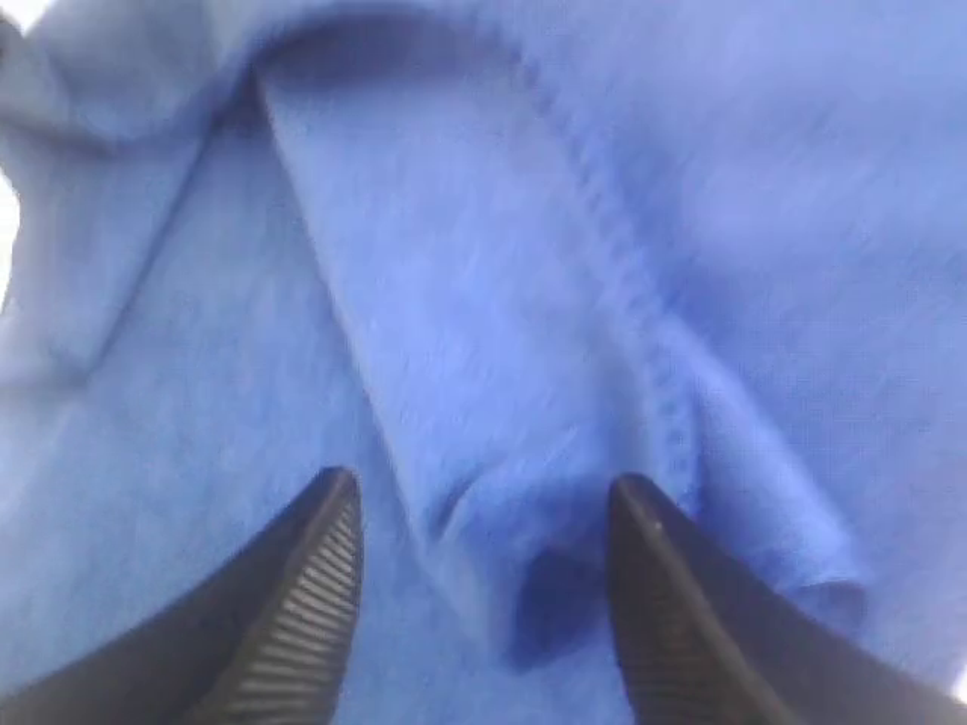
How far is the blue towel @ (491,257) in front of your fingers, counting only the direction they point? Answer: 5.1cm in the pointing direction.
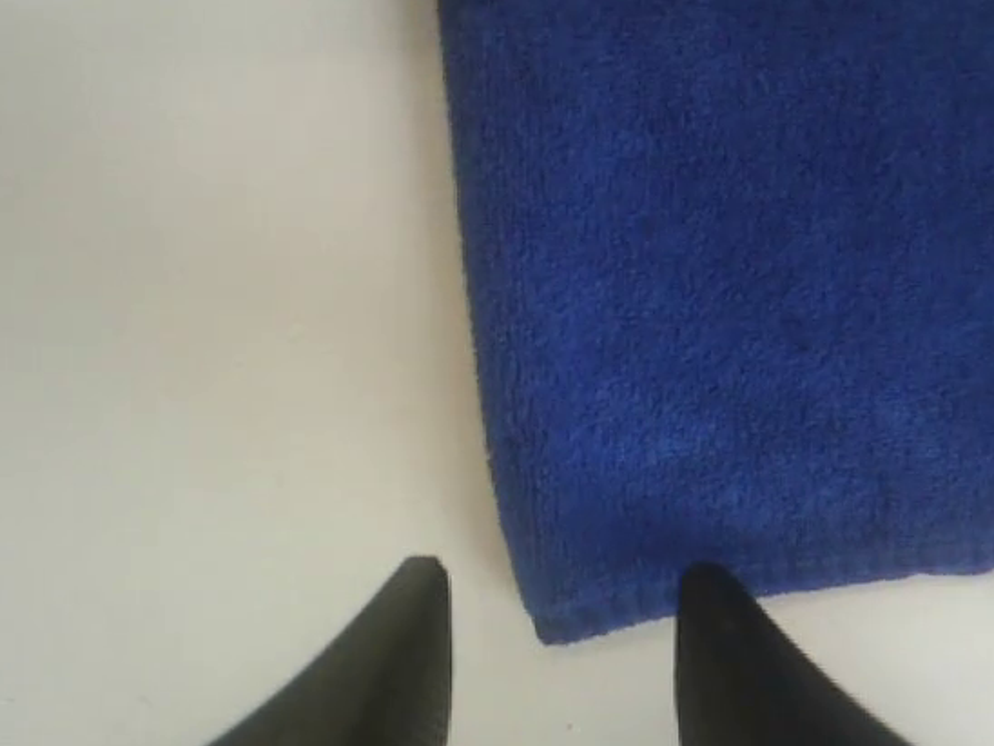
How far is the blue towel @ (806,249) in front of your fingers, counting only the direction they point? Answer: 5.2cm in the pointing direction.
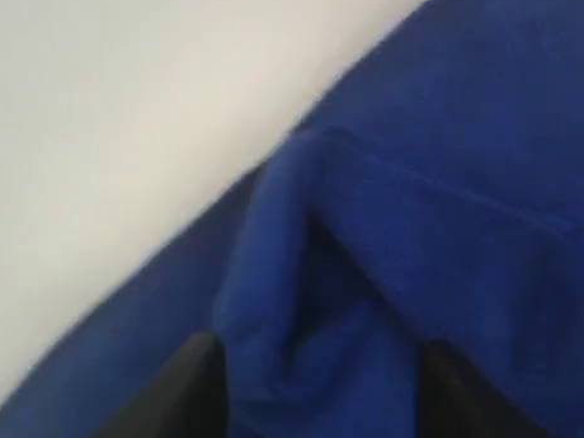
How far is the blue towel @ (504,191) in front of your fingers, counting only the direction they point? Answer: 9.4cm in the pointing direction.
